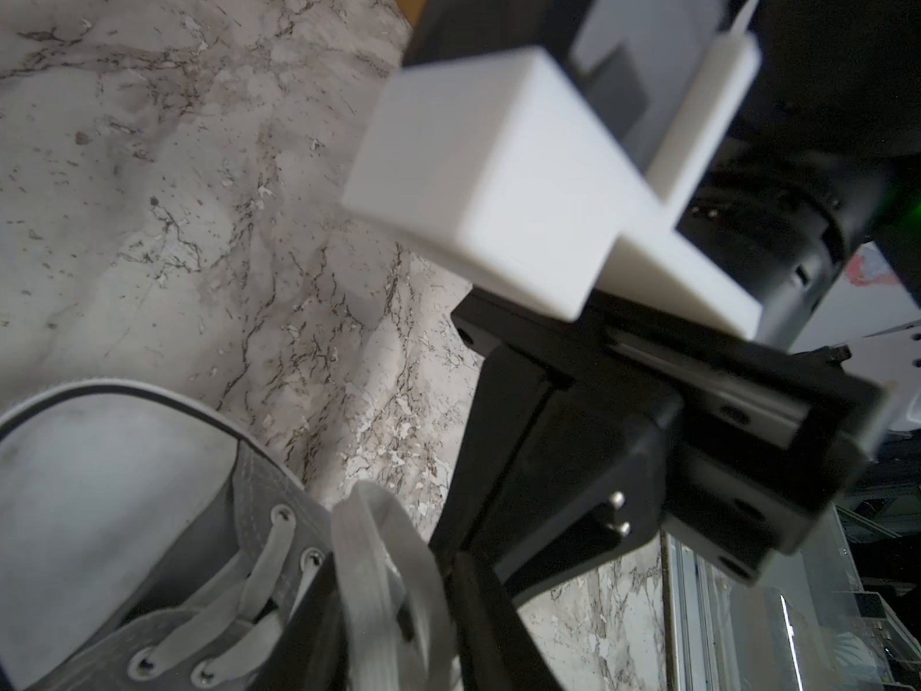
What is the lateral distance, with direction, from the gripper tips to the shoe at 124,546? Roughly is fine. It comes to 3 inches to the left.
